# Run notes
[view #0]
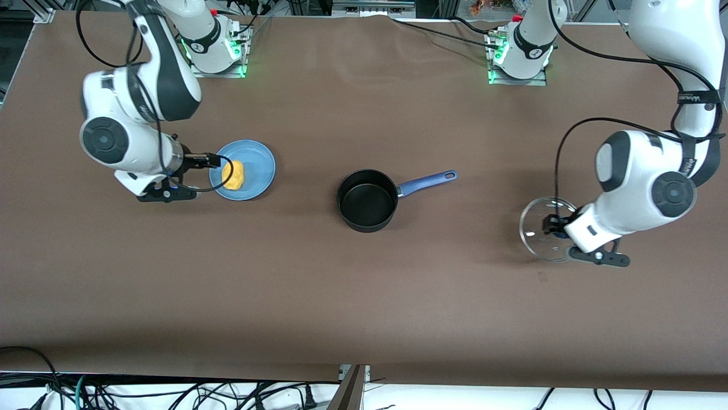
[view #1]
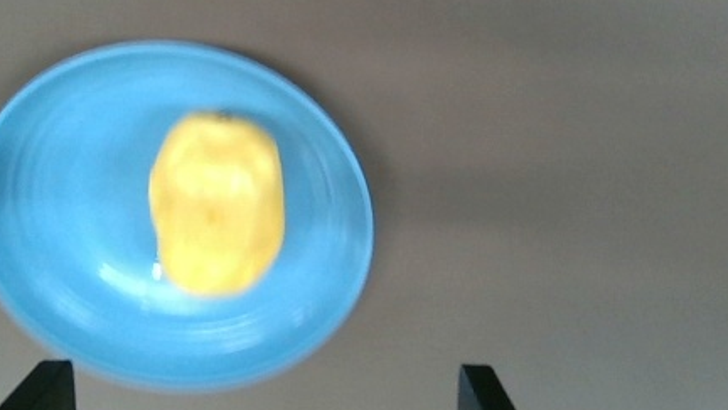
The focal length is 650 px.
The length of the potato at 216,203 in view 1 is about 8.5 cm.
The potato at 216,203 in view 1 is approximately 5.9 cm in width.
